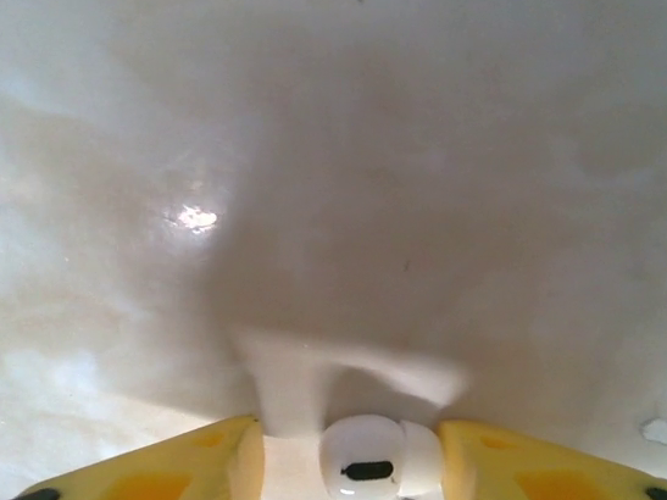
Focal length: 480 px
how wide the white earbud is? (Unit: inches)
0.9 in

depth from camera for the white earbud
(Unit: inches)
3.4 in

